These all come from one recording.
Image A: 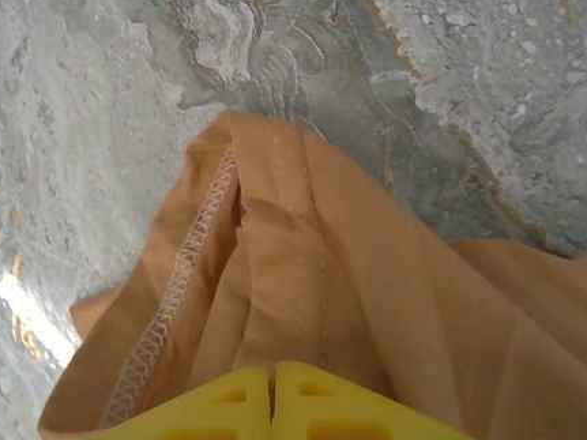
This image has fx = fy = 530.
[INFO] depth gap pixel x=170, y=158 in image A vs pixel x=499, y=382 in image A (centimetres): 6.7
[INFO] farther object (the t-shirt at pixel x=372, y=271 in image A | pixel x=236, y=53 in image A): pixel x=236, y=53 in image A
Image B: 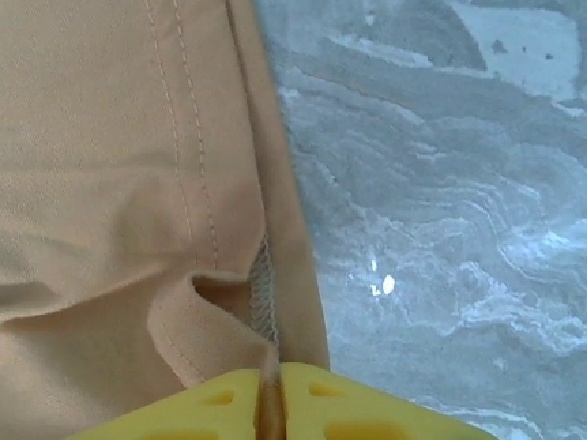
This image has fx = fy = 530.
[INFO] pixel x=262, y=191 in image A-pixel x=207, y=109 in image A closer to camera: pixel x=262, y=191 in image A
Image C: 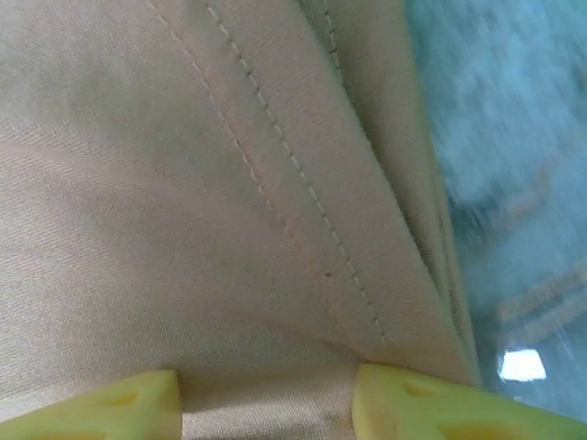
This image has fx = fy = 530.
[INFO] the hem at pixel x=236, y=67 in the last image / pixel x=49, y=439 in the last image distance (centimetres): 5.8
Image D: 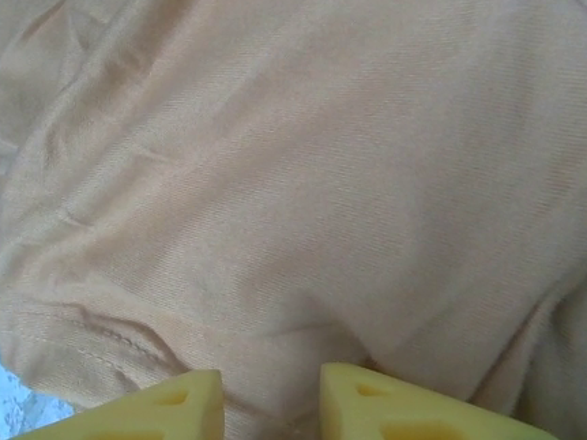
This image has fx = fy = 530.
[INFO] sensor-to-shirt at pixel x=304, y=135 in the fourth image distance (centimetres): 10.3
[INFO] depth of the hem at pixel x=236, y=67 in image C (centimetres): 7.8
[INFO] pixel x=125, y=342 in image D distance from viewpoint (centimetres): 13.1
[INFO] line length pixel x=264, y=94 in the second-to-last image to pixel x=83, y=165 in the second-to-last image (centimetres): 3.2
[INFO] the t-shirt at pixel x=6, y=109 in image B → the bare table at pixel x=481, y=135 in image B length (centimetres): 11.4
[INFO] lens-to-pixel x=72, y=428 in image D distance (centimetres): 7.0
